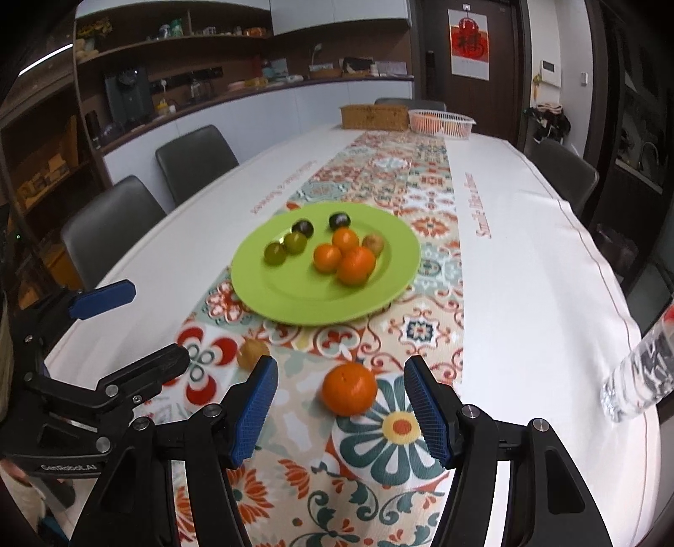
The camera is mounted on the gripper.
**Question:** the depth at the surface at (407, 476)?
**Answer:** roughly 14.2 cm

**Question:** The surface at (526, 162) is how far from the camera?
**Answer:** roughly 58.8 cm

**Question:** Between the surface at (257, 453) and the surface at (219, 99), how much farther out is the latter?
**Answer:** roughly 82.2 cm

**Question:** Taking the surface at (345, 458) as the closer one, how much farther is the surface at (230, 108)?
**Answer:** roughly 90.9 cm

